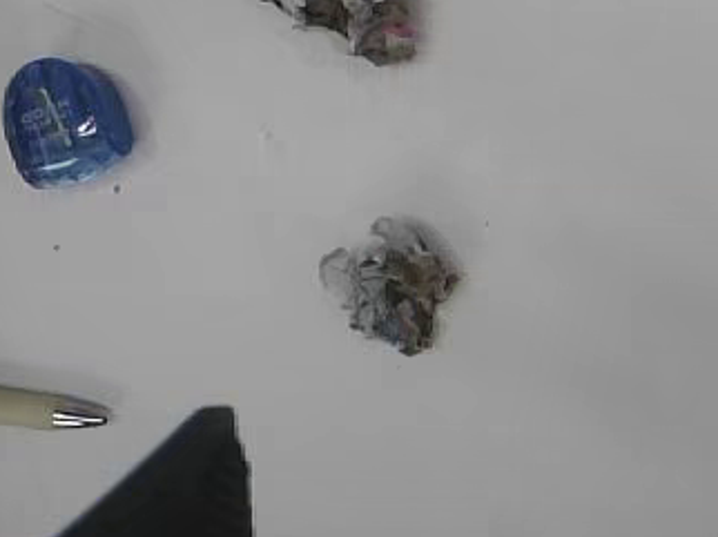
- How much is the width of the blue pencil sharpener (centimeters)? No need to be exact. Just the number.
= 4
